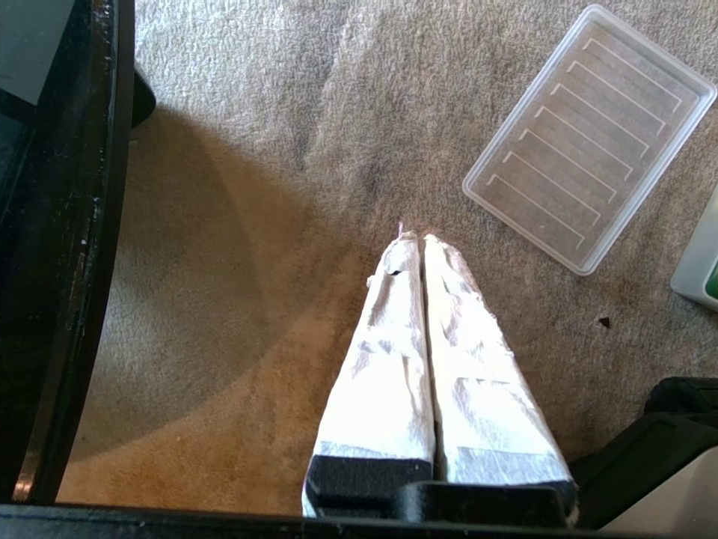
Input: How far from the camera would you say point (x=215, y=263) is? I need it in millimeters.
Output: Approx. 605 millimeters
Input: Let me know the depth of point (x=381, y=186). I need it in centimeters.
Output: Approx. 59.4 centimeters
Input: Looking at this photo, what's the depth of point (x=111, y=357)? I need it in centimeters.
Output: Approx. 61.6 centimeters
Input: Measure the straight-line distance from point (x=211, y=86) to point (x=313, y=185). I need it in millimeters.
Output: Approx. 176 millimeters
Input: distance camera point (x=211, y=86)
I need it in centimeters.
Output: Approx. 60.5 centimeters
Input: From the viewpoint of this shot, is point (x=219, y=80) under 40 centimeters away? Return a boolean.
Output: False
